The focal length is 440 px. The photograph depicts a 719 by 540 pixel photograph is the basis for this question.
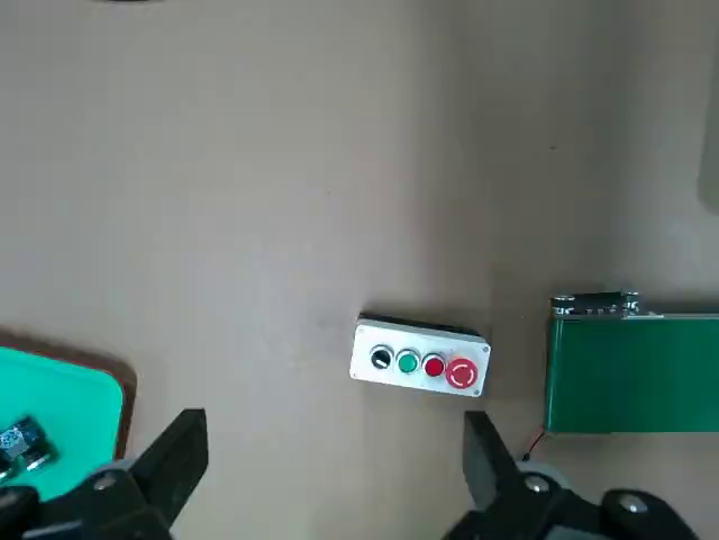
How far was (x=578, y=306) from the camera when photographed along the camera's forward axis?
21.69 inches

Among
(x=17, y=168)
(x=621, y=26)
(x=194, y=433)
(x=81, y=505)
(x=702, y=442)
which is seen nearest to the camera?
(x=81, y=505)

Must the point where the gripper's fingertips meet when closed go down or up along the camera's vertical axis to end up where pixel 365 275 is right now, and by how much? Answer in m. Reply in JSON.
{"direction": "up", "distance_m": 0.052}

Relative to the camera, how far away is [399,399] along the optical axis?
62.7cm

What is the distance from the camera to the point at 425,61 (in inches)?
21.82

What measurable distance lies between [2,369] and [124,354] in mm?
174

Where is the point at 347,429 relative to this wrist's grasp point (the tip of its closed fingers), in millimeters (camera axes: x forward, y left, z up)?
(479, 12, -172)

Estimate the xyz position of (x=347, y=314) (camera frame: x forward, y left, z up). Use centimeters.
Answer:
(60.8, 1.9, -5.3)

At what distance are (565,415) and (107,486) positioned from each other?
22.81 inches

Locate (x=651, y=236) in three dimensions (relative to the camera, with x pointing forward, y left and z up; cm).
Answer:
(58.5, -39.2, 5.3)

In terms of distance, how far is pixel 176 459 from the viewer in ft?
0.390

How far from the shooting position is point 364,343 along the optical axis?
0.546 metres

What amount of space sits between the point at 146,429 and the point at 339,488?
300 mm

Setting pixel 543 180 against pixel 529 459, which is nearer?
pixel 543 180

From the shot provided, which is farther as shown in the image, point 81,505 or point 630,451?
point 630,451

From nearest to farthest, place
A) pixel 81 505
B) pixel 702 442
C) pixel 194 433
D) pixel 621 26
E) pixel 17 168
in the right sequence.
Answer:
1. pixel 81 505
2. pixel 194 433
3. pixel 621 26
4. pixel 17 168
5. pixel 702 442

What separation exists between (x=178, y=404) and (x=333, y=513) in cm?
28.4

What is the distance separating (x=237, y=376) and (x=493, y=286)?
0.383 meters

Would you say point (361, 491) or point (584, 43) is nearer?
point (584, 43)

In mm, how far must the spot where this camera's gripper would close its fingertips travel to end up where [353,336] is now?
458

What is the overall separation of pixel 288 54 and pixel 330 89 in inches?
2.73

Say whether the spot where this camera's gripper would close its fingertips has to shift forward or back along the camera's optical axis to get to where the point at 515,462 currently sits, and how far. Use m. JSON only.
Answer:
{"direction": "back", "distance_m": 0.050}

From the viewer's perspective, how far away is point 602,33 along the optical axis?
0.546m

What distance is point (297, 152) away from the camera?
57.4 centimetres

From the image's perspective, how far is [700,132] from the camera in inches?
22.18

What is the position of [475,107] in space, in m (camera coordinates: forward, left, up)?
(0.562, -0.148, 0.218)

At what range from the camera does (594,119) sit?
0.563 meters
